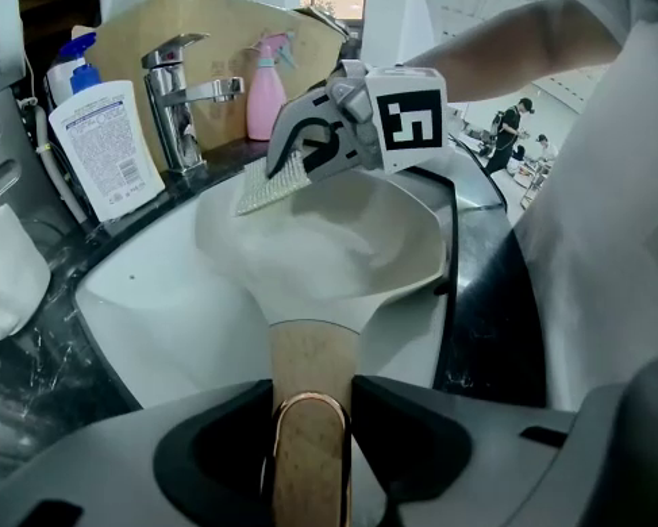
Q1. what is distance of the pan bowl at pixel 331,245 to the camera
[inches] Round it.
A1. about 13 inches

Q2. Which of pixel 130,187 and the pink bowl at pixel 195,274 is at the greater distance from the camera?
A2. pink bowl not found

